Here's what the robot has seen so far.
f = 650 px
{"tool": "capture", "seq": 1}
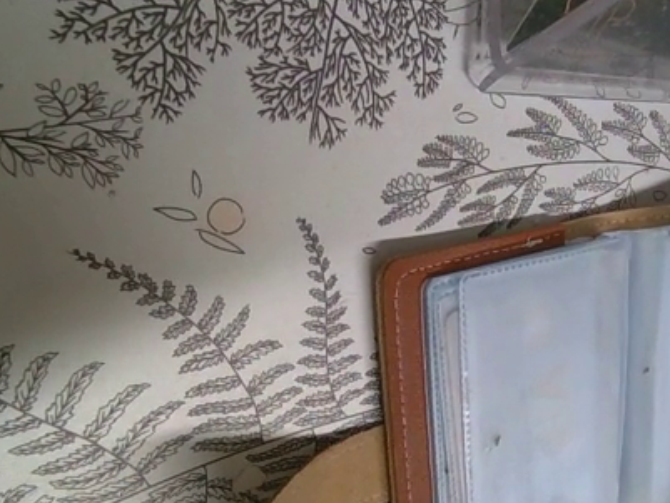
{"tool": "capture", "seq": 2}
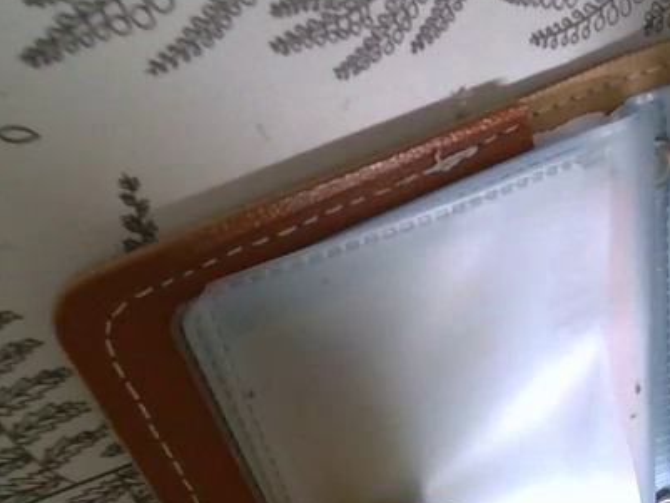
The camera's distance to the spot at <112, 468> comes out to 78 mm.
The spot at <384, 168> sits 74 mm from the camera.
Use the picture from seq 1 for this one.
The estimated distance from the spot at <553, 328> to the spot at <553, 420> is 26 mm.
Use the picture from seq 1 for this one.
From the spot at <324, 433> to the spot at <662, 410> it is 108 mm.
